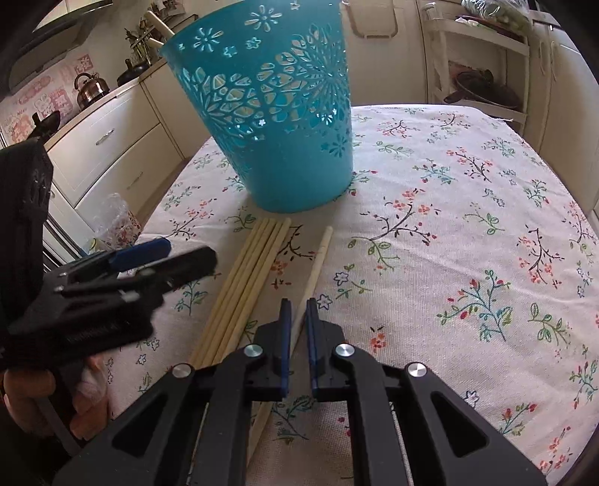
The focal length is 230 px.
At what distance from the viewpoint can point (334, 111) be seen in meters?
0.130

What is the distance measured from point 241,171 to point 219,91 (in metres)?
0.070

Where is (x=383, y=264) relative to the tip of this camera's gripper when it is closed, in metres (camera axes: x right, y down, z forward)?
(0.051, -0.028, 0.006)

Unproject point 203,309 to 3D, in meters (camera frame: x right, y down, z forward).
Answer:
(-0.066, 0.041, 0.146)

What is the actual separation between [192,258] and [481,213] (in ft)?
0.670

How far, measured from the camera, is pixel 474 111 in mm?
229

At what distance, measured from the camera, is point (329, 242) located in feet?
0.516

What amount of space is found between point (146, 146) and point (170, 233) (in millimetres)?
1282

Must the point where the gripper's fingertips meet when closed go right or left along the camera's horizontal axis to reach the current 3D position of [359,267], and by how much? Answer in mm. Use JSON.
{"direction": "right", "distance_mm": 36}

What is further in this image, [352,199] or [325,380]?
[352,199]

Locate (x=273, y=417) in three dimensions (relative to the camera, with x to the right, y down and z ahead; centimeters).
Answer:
(-1.3, 8.5, 9.5)

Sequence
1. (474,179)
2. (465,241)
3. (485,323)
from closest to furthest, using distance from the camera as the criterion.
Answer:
(485,323), (465,241), (474,179)

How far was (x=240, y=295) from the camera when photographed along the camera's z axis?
0.147 metres

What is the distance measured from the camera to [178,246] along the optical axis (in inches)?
7.75

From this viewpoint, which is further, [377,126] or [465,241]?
[377,126]

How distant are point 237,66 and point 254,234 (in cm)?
12.3

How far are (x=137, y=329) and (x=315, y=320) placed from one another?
0.076 m

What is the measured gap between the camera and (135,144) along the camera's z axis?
96.9 centimetres

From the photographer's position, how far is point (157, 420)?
46 mm

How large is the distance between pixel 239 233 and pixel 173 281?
87 millimetres

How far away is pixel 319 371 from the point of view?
71mm

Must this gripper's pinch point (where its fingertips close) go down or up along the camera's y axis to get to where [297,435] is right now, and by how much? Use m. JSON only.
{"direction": "down", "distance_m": 0.054}

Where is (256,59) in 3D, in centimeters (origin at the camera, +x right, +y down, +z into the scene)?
(-2.2, -9.8, 8.6)

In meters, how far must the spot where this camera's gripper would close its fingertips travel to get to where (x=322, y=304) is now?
0.013

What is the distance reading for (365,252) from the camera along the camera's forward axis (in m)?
0.144

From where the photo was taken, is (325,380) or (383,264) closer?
(325,380)

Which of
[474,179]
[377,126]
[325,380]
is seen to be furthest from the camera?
[377,126]
